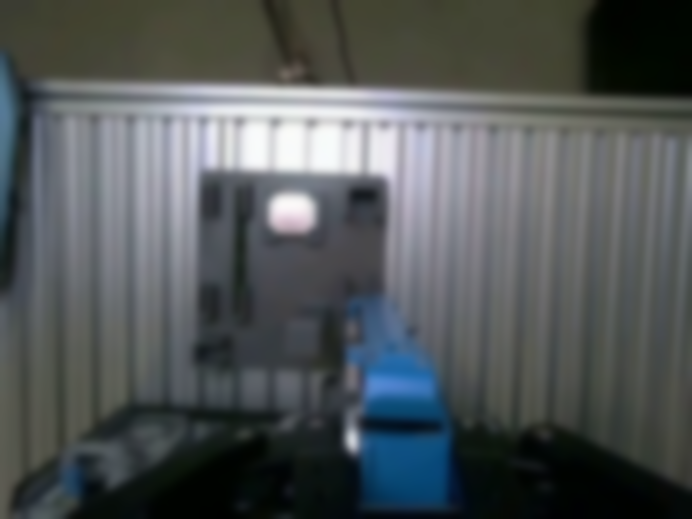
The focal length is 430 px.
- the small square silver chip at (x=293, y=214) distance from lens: 446 mm.
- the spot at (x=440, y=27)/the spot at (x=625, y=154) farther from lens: The spot at (x=440, y=27).
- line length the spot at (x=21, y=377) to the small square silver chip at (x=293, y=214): 356 mm.
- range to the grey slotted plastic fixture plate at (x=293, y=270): 461 mm.
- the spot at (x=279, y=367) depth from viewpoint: 471 mm.
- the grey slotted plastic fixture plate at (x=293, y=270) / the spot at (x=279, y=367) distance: 108 mm.
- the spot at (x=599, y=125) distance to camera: 467 mm.
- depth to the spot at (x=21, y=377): 472 mm.
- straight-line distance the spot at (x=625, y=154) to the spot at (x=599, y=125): 43 mm.
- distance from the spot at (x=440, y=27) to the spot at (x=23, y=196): 1170 mm.
